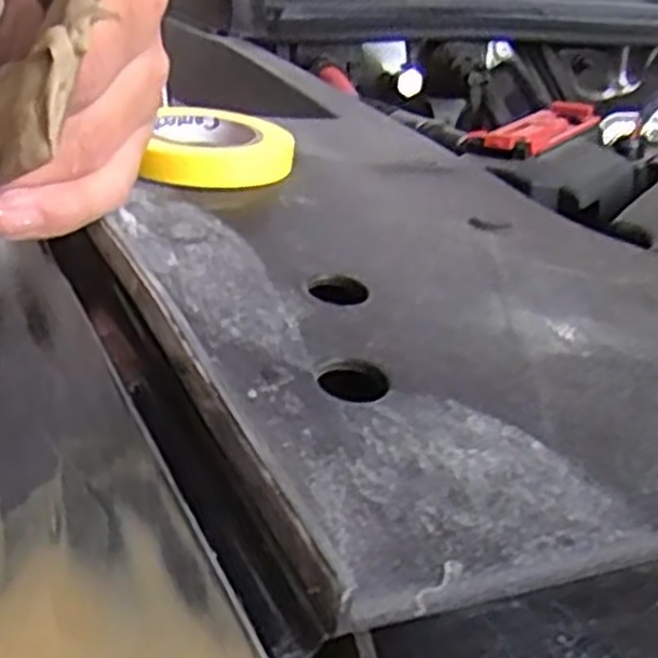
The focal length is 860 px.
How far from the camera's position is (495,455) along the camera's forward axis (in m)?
0.178

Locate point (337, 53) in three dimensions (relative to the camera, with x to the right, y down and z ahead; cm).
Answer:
(0.7, -21.0, 64.2)

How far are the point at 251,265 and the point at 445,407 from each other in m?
0.075

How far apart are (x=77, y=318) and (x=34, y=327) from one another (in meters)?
0.028

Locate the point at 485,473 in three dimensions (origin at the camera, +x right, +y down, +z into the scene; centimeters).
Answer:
(3.1, 2.9, 17.4)

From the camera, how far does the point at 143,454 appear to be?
182 millimetres

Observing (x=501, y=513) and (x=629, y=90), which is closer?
(x=501, y=513)

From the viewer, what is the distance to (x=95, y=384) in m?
0.207

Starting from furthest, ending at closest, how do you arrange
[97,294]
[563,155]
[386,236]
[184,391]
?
[563,155], [386,236], [97,294], [184,391]

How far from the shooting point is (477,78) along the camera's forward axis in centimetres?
61.6

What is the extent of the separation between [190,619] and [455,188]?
210mm

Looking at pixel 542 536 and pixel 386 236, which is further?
pixel 386 236

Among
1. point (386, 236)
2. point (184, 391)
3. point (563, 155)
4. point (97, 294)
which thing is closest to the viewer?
point (184, 391)

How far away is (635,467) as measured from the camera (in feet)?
0.596

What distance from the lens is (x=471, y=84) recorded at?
0.617 metres

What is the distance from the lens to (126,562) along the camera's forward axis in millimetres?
177

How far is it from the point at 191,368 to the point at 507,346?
0.080m

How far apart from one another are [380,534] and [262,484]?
0.024 m

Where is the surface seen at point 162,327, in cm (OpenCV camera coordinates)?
(-3.8, 0.0, 19.9)

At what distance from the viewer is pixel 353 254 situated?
25.8 cm

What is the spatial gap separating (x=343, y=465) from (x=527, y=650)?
0.151ft

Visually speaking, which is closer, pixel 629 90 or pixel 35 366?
pixel 35 366

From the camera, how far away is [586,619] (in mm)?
158
